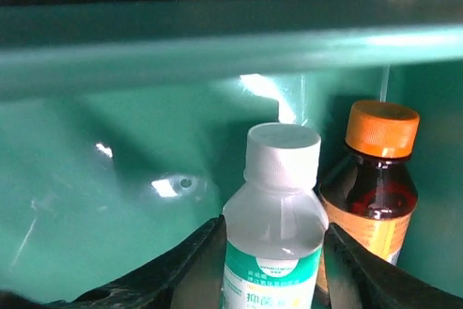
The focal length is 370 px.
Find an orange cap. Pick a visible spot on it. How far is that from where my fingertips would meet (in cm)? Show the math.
Where the fingertips would meet: pixel (273, 228), depth ≈ 14.9 cm
Orange cap: pixel (381, 128), depth ≈ 14.5 cm
Forward = object depth - fingertip depth = 14.5 - 14.9 = -0.4 cm
Right of the fingertips ≈ 4.3 cm
Down from the fingertips ≈ -4.0 cm
Straight-line distance = √(forward² + right² + down²) = √((-0.4)² + 4.3² + (-4.0)²) = 5.9 cm
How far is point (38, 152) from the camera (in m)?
0.14
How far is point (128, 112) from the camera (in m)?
0.14
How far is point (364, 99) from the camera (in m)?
0.18
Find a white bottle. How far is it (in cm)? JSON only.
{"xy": [277, 221], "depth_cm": 13.9}
